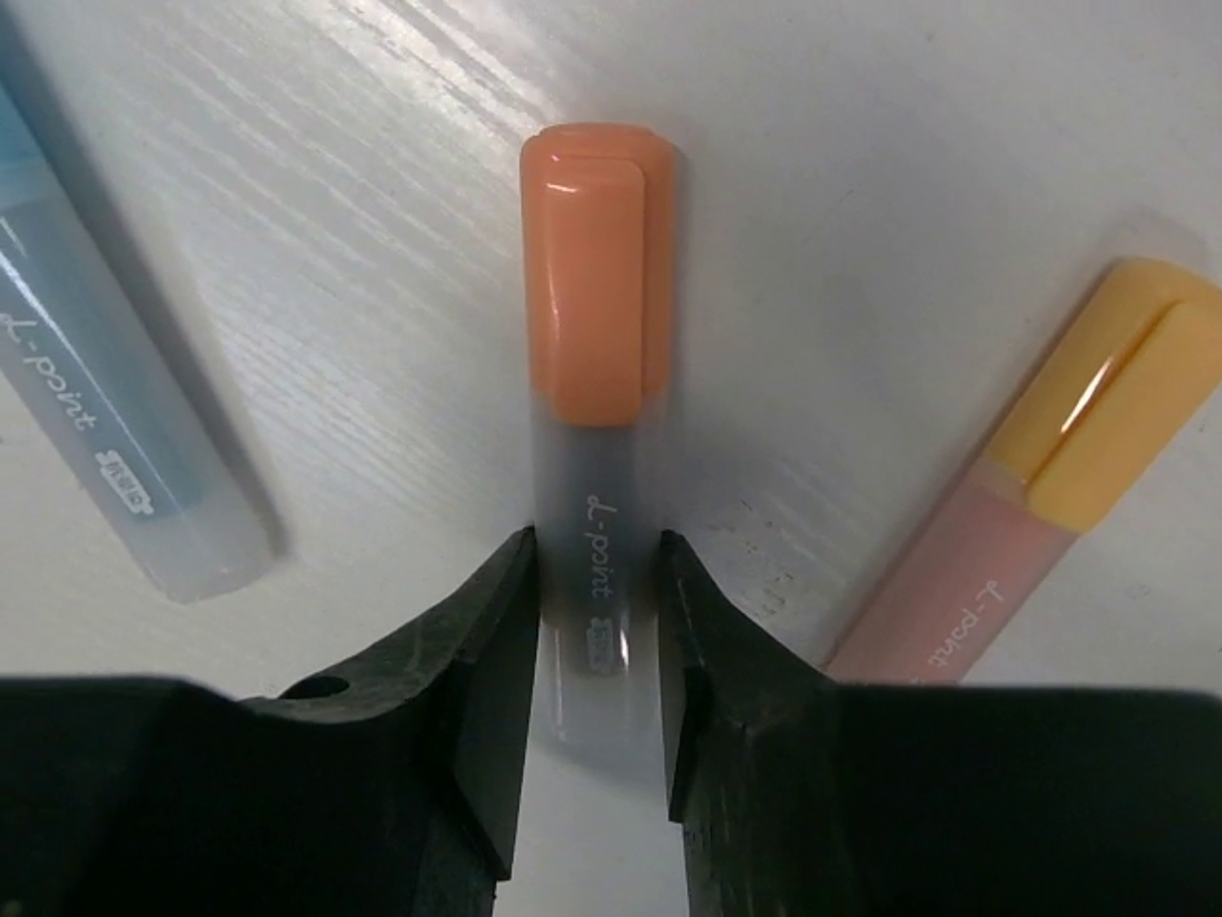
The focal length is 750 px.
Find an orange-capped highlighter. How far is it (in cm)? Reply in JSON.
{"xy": [596, 180], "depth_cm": 10.4}
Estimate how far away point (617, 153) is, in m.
0.105
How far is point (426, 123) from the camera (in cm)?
11.6
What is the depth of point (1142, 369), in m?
0.119
